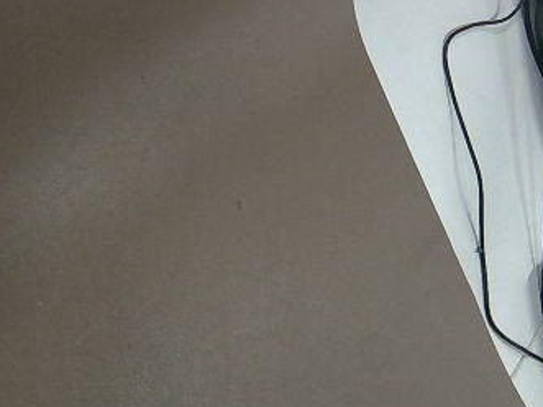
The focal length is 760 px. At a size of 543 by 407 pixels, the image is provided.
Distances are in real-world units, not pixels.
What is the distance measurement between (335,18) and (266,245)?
0.385 ft

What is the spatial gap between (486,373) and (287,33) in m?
0.20

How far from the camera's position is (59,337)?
232 mm

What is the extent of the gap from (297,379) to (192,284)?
0.06m

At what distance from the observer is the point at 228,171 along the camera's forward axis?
29.1 cm

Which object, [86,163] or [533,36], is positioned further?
[533,36]

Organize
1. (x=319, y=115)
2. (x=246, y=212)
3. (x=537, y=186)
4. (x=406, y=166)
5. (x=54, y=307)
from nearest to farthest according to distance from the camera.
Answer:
(x=54, y=307) → (x=246, y=212) → (x=319, y=115) → (x=406, y=166) → (x=537, y=186)

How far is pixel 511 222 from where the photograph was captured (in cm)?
65.1

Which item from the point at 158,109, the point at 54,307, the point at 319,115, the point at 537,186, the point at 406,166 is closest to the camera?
the point at 54,307

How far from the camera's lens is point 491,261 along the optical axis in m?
0.62

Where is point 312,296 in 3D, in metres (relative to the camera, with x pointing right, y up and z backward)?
(0.017, -0.038, -0.313)

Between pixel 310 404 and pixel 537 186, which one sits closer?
pixel 310 404

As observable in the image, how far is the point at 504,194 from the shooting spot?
65.1 cm

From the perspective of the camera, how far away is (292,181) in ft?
1.03

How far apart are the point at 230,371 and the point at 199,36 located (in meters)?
0.13

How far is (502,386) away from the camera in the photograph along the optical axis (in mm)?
402

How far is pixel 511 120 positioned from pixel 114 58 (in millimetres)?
495

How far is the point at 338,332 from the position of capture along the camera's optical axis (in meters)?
0.32

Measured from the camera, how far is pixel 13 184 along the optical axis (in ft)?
0.75

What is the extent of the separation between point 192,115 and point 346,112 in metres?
0.09

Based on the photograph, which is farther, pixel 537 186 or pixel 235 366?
pixel 537 186

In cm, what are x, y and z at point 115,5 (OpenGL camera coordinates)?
(-5.5, 7.0, -26.4)

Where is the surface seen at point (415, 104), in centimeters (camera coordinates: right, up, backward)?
(10.9, 7.5, -57.7)
